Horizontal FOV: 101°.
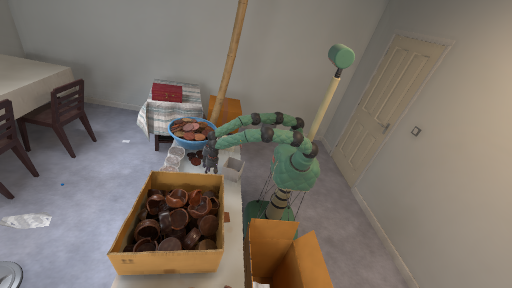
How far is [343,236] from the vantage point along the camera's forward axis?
7.828 ft

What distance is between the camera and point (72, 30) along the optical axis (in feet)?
9.29

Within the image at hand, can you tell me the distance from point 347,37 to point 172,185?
3223 millimetres

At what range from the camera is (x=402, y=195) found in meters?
2.30

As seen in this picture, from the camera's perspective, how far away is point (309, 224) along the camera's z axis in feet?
7.92

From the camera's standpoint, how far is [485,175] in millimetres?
1634

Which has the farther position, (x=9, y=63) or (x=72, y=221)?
(x=9, y=63)

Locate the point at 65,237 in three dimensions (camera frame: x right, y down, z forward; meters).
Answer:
(-1.547, 0.759, 1.723)

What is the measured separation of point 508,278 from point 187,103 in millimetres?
3077

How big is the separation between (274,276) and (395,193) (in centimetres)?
163.3

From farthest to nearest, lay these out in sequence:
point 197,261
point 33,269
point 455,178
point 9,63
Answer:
point 9,63 > point 455,178 > point 33,269 > point 197,261

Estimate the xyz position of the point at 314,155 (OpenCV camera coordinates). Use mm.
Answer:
(391, 77, 1419)

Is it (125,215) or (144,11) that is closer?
(125,215)

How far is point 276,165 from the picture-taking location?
1.68 metres

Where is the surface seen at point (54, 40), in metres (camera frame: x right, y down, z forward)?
(-2.737, -1.406, 2.881)

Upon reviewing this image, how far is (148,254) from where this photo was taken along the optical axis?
860 millimetres

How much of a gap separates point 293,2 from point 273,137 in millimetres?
2487

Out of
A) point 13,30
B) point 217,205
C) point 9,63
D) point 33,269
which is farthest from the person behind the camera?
point 13,30

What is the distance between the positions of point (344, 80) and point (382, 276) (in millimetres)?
2780

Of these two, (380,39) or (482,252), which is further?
(380,39)

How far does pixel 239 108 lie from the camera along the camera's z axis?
262.5 cm

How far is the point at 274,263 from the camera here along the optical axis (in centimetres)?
170.8

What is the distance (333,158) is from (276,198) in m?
2.13
